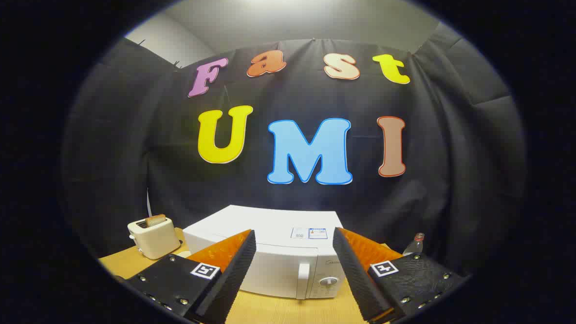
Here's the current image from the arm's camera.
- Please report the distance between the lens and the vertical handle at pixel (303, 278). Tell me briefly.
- The vertical handle at pixel (303, 278) is at a depth of 225mm.
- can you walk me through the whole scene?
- a two-fingered gripper reaches in from the bottom toward a white microwave on a light wood-coloured surface, with a white toaster to its left. behind them hangs a black curtain with big colourful letters on it.
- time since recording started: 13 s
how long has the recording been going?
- 13 seconds
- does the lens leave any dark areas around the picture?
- yes, the wide fisheye view leaves the corners and edges black.
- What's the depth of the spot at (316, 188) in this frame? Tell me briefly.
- From the lens, the spot at (316, 188) is about 609mm away.
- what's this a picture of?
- it's a gripper's view of a white microwave and a toaster in front of a black curtain decorated with colourful letters.
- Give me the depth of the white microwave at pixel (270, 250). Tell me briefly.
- The white microwave at pixel (270, 250) is at a depth of 273mm.
